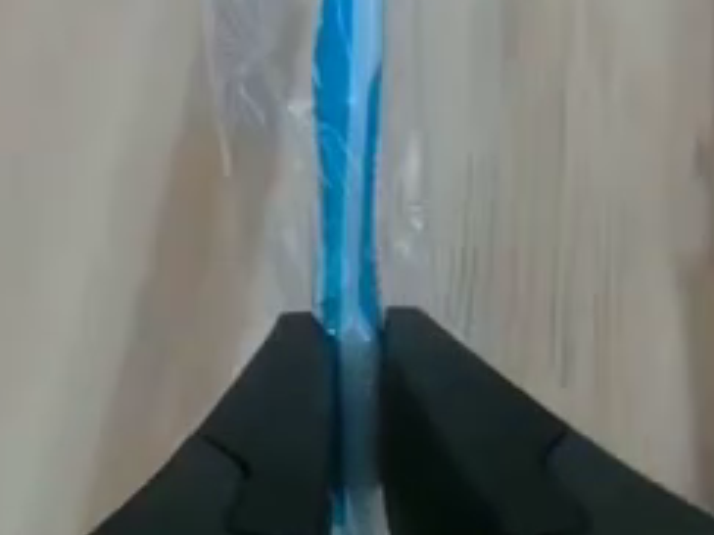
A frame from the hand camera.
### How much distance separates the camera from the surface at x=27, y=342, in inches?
The distance from the camera to the surface at x=27, y=342 is 8.9 in.

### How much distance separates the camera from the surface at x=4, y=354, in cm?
The depth of the surface at x=4, y=354 is 22.6 cm.

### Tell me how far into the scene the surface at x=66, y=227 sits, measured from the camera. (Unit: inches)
The surface at x=66, y=227 sits 9.2 in from the camera.

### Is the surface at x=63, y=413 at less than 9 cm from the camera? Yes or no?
No.

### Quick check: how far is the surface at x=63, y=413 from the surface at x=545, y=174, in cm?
Going straight from the surface at x=63, y=413 to the surface at x=545, y=174 covers 12.4 cm.

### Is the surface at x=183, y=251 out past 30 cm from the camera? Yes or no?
No.

